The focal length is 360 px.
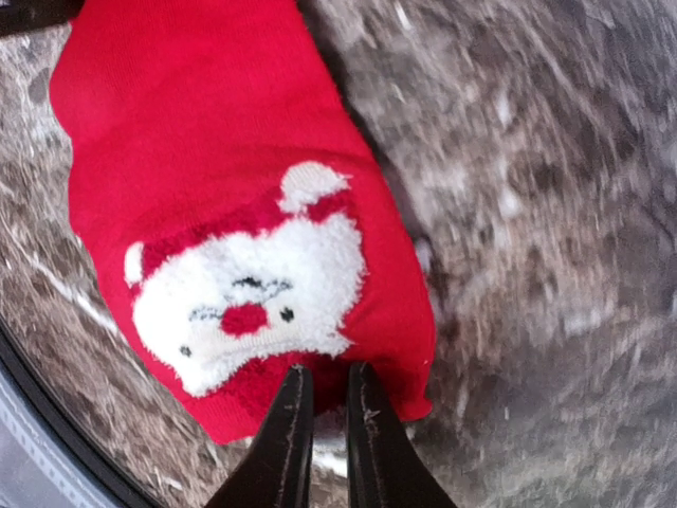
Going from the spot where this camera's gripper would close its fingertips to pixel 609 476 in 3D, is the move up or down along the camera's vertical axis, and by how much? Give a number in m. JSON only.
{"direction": "down", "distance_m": 0.047}

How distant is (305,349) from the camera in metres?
0.086

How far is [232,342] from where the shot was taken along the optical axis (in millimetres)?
86

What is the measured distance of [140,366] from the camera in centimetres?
11.7

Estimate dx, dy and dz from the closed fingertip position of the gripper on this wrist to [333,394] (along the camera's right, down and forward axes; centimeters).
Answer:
(0.0, 0.6, 0.8)

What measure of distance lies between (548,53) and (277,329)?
92 mm

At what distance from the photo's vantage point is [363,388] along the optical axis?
0.067 m

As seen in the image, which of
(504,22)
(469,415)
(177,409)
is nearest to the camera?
(504,22)

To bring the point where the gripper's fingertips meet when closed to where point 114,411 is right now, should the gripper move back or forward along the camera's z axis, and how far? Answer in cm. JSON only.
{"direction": "forward", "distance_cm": 5.0}

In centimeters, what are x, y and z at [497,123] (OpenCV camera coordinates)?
(3.8, -2.9, 7.2)

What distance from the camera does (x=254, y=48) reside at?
0.075 meters

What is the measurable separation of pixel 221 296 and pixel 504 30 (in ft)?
0.301

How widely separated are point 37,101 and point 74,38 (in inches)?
1.69

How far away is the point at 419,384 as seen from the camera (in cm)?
8.7

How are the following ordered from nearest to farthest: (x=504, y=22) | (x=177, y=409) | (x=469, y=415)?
(x=504, y=22) < (x=469, y=415) < (x=177, y=409)

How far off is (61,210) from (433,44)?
0.134 meters

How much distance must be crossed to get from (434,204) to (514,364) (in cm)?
4.7

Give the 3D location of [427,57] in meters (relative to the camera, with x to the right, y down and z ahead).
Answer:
(0.023, -0.045, 0.072)

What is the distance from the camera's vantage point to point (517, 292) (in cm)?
7.9

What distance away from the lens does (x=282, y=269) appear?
3.19 inches

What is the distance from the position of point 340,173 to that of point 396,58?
3.0 cm

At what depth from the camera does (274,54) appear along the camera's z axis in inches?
2.97

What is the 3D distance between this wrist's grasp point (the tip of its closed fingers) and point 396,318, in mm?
21

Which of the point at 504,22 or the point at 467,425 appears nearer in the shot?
the point at 504,22

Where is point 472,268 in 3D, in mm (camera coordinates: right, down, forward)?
(34, 3, 81)
